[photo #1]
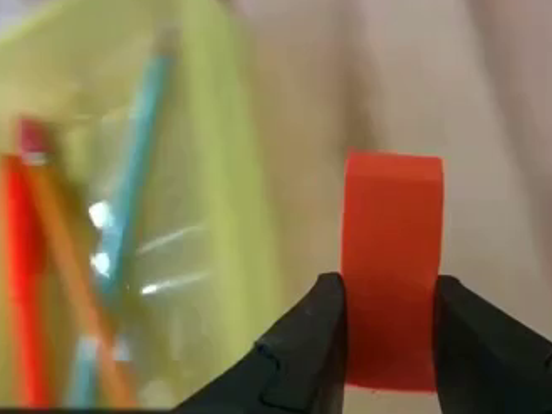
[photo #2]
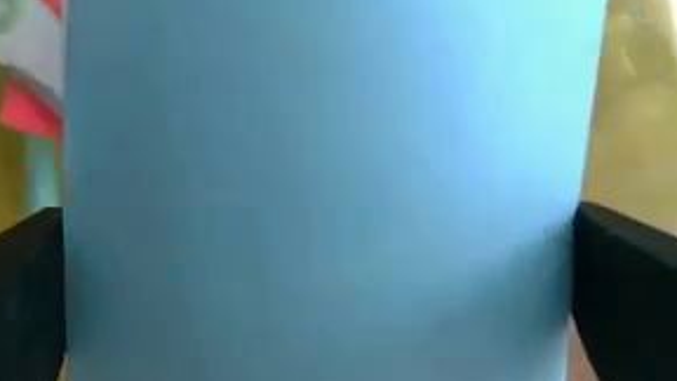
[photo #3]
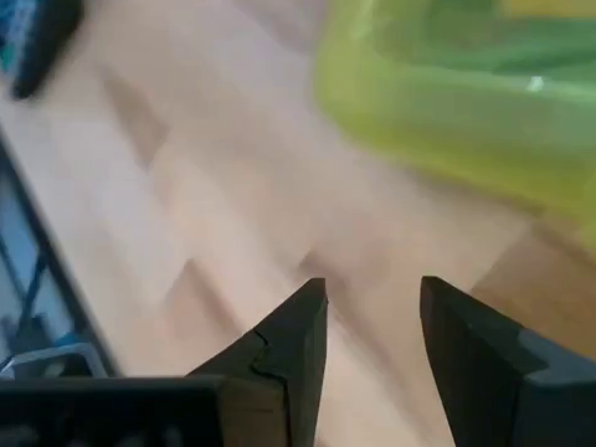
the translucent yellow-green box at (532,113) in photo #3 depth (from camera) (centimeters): 13.3
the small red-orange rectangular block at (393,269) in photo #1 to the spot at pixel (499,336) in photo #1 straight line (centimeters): 2.6
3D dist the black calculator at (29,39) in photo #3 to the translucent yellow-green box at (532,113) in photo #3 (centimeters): 35.9
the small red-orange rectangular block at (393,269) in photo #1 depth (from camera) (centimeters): 9.8
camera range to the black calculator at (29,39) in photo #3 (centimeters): 32.7
